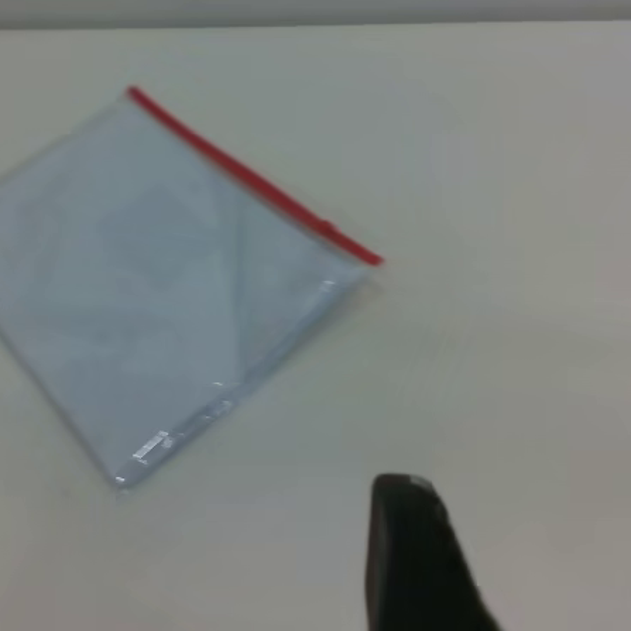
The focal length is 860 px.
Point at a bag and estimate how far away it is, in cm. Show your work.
Location: (134, 271)
Edges: (22, 364), (262, 178)
Size in pixels = √((262 − 22)² + (364 − 178)²) = 304 px
True size ≈ 23.1 cm
Distance = focal length × true size ÷ size in pixels = 860 × 23.1 ÷ 304 = 65.3 cm
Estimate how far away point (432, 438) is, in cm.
52.2
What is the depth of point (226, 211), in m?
0.659
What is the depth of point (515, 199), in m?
0.607
